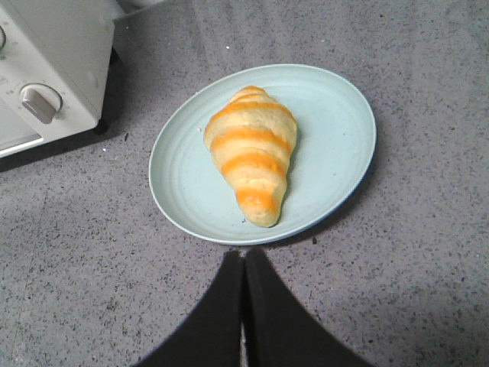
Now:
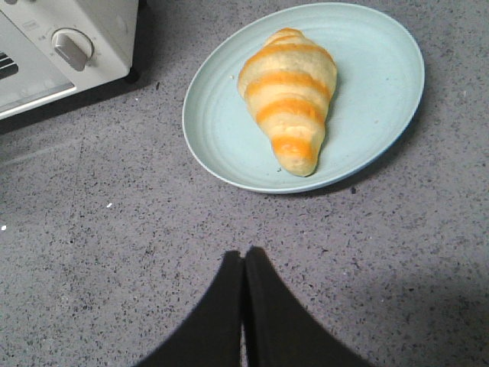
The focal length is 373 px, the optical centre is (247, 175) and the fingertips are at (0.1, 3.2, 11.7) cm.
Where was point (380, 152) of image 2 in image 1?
[339, 203]
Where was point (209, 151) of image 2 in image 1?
[175, 202]
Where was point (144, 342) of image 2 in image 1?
out of view
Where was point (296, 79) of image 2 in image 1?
[258, 135]
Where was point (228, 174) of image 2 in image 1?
[193, 226]
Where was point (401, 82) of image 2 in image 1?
[356, 138]
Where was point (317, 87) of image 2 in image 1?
[278, 142]
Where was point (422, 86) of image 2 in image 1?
[374, 141]
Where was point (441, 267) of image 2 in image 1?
[398, 317]
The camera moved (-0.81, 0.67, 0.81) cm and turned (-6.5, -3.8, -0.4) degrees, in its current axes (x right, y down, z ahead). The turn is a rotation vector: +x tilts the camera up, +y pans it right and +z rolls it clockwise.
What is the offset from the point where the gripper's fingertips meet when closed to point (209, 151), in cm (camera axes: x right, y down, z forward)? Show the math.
Same point in image 1: (175, 202)
Lens distortion: small
With the camera's turn undone = (175, 202) rotated by (6.5, 3.8, 0.4) degrees = (200, 159)
Shift in x = 200 − 209 = -9 px, too small to triangulate
Depth by eye ≈ 32.5 cm
Right of the camera = (x − centre x) × depth / focal length = (209 − 247) × 32.5 / 373 = -3.3 cm
Down from the camera = (y − centre y) × depth / focal length = (151 − 175) × 32.5 / 373 = -2.1 cm
From the fingertips = (right, down, depth) − fingertips = (-3.3, -2.1, 32.5) − (0.1, 3.2, 11.7) = (-3.4, -5.3, 20.8) cm
Is that point where the fingertips would close? no
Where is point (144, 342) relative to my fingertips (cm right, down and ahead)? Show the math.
Same point in image 1: out of view, so can't triangulate
Depth by eye ≈ 26.5 cm
Right of the camera ≈ -7.3 cm
Down from the camera ≈ 11.7 cm
From the fingertips = (right, down, depth) − fingertips = (-7.3, 11.7, 26.5) − (0.1, 3.2, 11.7) = (-7.4, 8.5, 14.8) cm
Is that point where the fingertips would close? no
